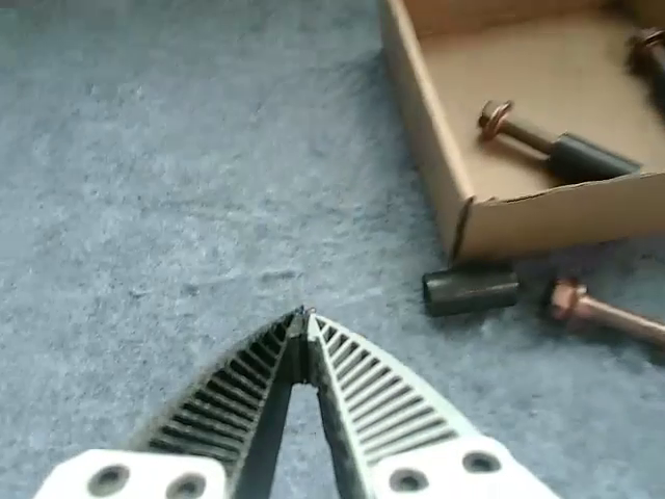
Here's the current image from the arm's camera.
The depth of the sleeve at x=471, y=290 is 7.2 in.
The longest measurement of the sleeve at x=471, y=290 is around 1.5 in.
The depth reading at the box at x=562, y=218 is 7.1 in.
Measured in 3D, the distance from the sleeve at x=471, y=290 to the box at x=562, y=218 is 1.7 in.
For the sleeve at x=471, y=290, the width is 0.7 in.
